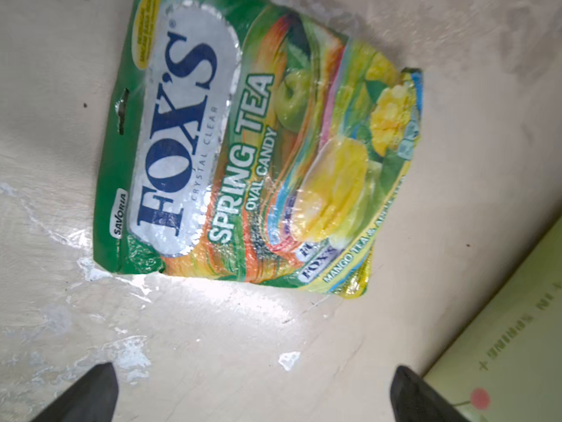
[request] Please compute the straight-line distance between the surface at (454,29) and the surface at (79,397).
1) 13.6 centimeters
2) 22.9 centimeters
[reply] 2) 22.9 centimeters
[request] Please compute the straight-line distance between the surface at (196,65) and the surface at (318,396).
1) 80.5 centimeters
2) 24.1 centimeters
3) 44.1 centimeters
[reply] 2) 24.1 centimeters
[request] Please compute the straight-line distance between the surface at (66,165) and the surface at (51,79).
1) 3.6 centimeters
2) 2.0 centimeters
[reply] 1) 3.6 centimeters
